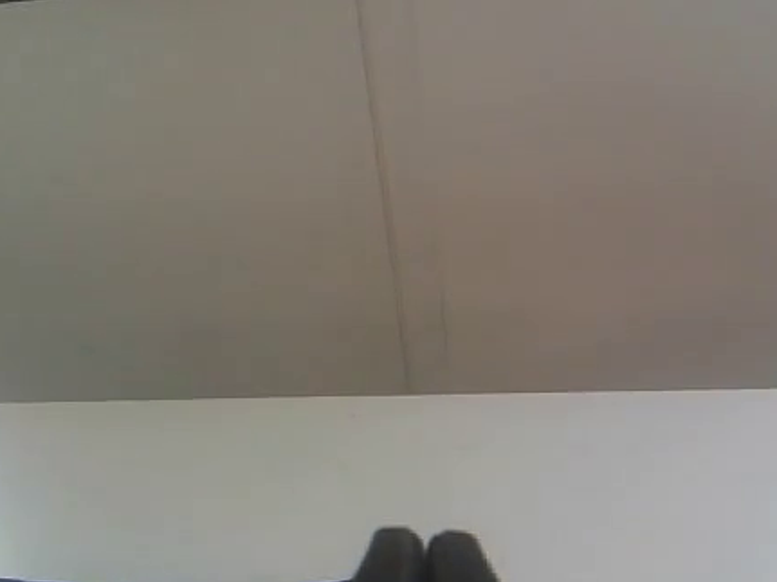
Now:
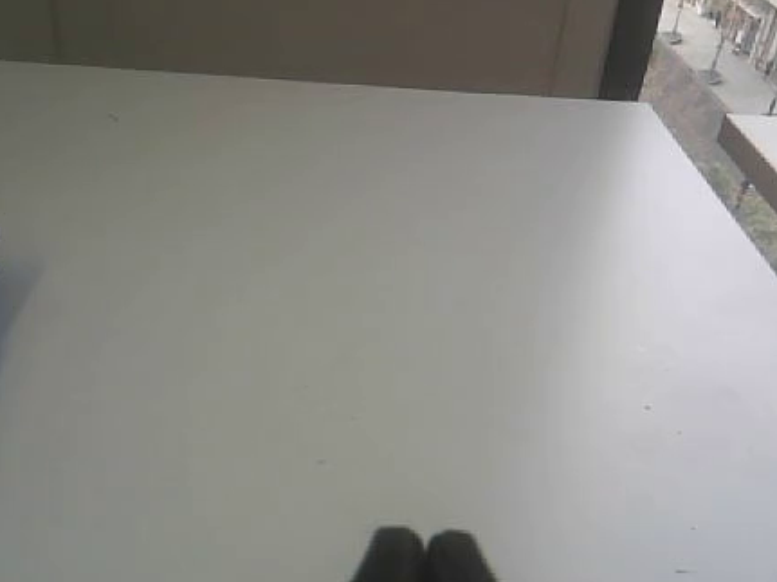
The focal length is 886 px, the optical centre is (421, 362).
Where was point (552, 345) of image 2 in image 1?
out of view
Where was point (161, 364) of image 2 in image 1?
out of view
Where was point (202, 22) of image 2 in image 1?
[524, 332]
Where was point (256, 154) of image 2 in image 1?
[585, 480]
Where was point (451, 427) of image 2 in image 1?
out of view
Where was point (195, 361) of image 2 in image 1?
out of view
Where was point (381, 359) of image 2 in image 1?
out of view
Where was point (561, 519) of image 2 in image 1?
out of view
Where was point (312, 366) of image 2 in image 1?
out of view
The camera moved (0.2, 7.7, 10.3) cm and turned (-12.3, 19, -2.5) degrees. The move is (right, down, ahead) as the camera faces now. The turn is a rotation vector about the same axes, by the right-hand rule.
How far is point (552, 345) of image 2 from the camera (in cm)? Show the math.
Match in image 1: out of view, so can't triangulate
Estimated depth: about 43.0 cm
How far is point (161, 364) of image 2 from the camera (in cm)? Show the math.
Match in image 1: out of view, so can't triangulate
Estimated depth: about 38.9 cm
